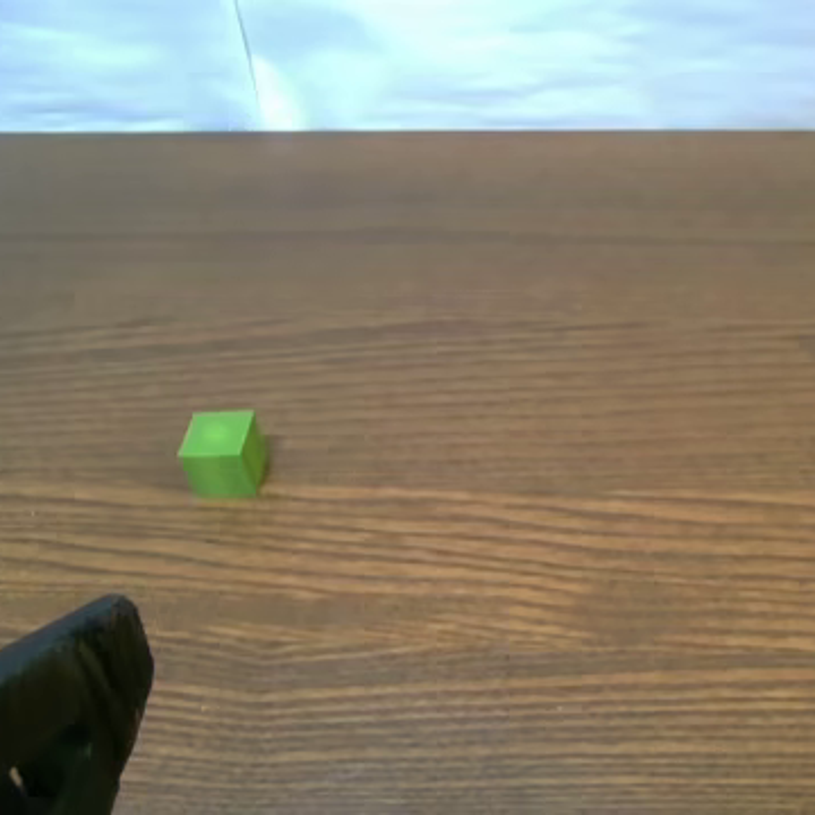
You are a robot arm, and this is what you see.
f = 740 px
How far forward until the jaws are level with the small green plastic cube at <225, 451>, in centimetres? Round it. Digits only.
19
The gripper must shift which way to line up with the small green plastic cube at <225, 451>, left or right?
left
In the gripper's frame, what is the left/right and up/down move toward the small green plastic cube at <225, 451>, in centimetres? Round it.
12 left and 9 down
